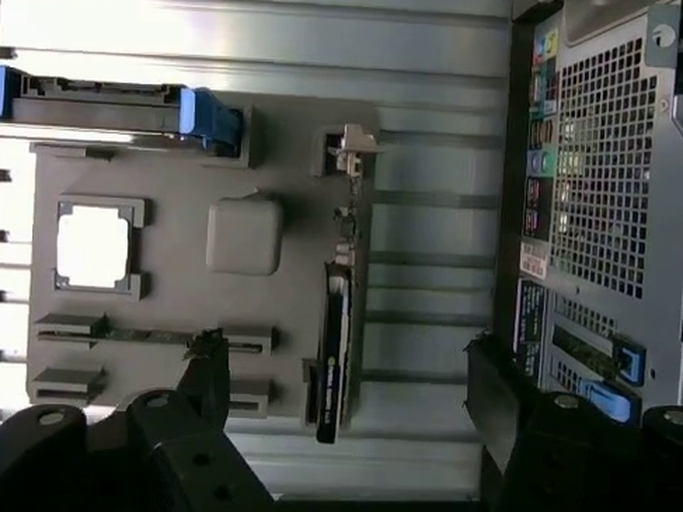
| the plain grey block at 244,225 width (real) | 29 millimeters |
